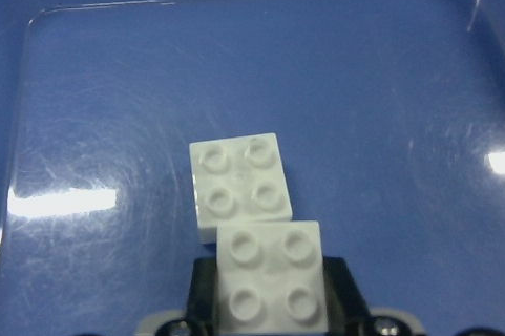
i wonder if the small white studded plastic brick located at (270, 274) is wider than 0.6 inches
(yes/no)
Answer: Yes
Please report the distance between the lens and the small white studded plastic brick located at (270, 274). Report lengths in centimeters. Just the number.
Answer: 14.8
